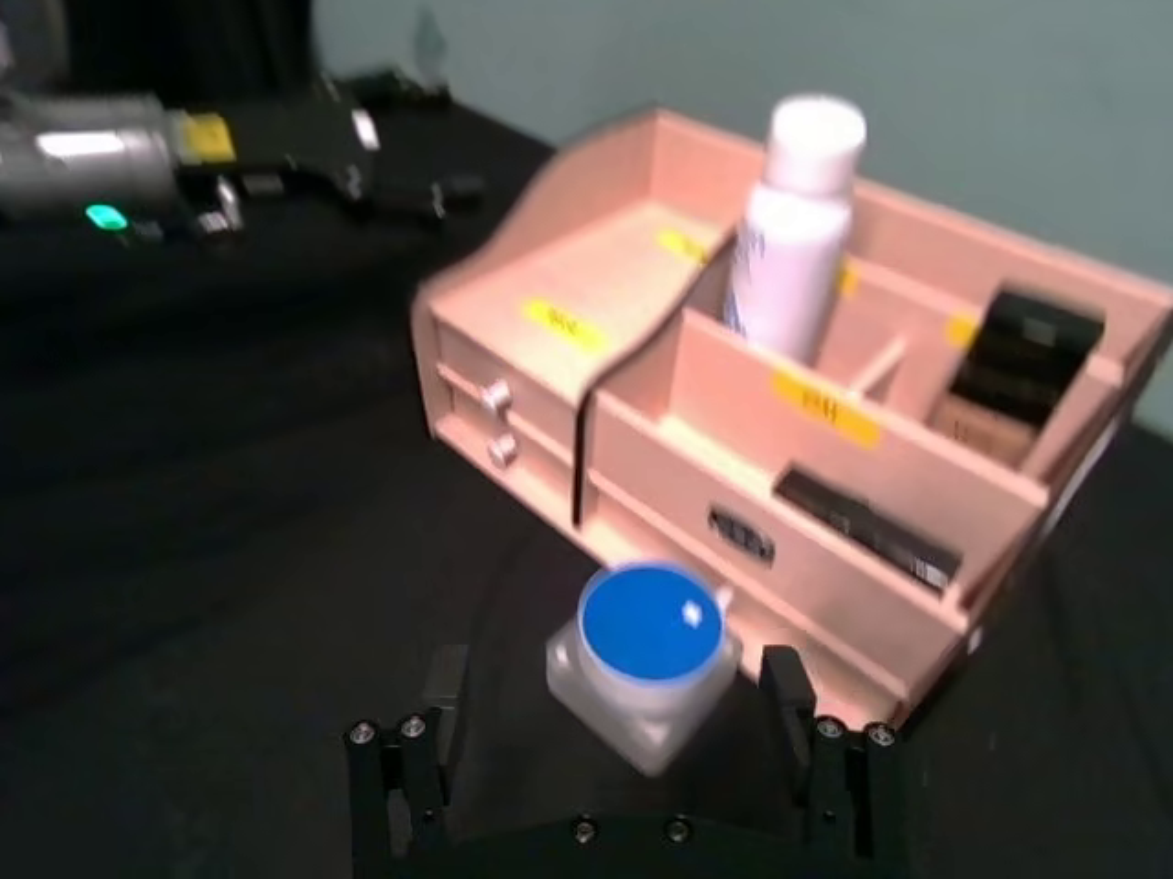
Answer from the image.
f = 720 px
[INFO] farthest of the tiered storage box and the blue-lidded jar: tiered storage box
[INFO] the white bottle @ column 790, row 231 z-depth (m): 0.278
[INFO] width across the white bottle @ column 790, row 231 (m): 0.040
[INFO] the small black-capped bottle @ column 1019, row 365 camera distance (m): 0.260
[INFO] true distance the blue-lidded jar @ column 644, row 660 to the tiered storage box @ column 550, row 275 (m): 0.213
